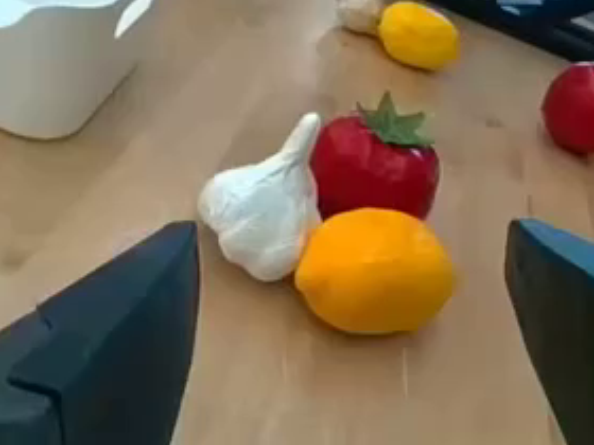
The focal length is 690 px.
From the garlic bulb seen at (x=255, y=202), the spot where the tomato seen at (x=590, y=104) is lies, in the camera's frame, 23.5 centimeters right, 5.4 centimeters up and 20.0 centimeters forward.
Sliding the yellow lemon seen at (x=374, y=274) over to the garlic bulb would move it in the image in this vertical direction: up.
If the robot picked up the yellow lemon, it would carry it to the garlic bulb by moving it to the left in the frame.
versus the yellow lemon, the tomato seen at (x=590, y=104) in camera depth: farther
